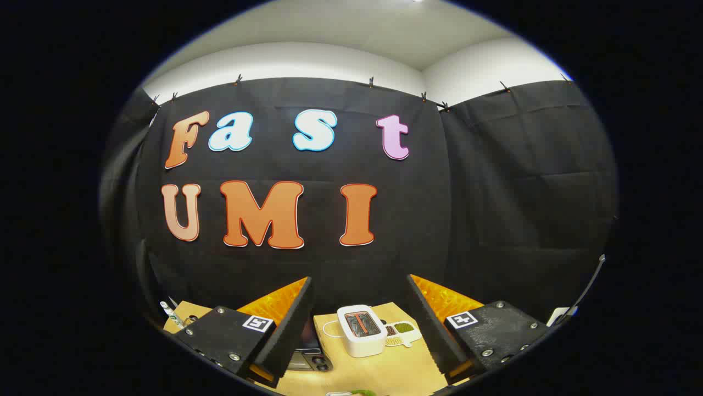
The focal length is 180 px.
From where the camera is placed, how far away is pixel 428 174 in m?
0.866

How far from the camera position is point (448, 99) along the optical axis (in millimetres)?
1024

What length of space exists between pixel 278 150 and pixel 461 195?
931 millimetres

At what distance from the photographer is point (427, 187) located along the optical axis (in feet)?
2.825

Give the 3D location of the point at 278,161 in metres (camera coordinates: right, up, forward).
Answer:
(-0.312, 0.198, 0.653)

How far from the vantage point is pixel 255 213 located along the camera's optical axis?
2.053ft

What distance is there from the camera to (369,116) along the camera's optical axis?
2.533ft

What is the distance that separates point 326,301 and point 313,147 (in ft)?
2.541

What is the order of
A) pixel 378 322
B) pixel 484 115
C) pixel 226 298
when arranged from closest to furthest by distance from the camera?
pixel 378 322
pixel 226 298
pixel 484 115

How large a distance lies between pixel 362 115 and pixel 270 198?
59.9 cm

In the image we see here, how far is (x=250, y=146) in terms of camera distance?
2.018ft

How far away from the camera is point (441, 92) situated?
3.550 feet

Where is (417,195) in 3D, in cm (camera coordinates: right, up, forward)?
(29.7, 5.4, 84.3)

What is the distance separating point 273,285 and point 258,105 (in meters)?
0.918

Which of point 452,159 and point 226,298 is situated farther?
point 452,159

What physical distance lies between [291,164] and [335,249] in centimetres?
43.7

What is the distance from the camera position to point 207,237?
561mm

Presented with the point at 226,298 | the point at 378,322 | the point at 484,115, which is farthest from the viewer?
the point at 484,115

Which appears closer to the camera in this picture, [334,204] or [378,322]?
[378,322]

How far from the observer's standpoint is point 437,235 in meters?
0.878

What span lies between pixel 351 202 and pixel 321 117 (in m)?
0.451

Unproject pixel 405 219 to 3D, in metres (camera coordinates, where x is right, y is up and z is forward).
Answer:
(0.229, -0.075, 0.822)

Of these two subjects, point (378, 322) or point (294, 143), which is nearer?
point (378, 322)
